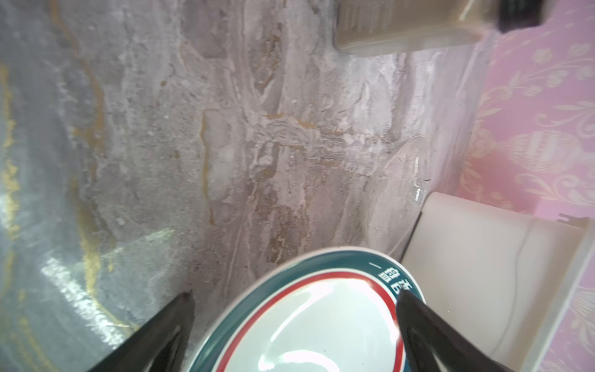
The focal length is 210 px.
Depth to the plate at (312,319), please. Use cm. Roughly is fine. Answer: Maybe 13 cm.
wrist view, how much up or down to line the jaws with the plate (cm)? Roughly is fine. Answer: Just 5 cm down.
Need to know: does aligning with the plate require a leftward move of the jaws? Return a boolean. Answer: false
